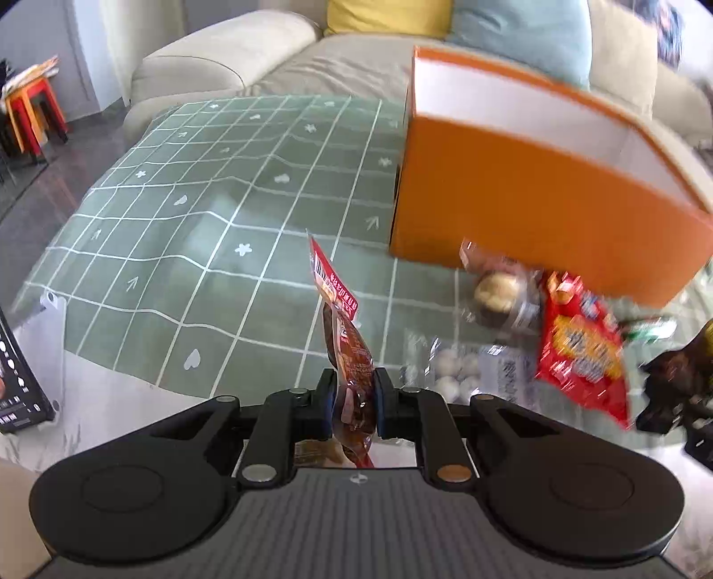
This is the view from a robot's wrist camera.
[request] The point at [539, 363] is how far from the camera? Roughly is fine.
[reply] 0.16 meters
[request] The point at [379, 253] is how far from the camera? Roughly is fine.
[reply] 0.25 meters
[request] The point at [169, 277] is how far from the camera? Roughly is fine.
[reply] 0.22 meters
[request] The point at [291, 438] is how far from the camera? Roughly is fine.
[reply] 0.07 meters
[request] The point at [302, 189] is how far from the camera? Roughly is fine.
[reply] 0.29 meters
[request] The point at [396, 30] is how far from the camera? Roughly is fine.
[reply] 0.72 meters
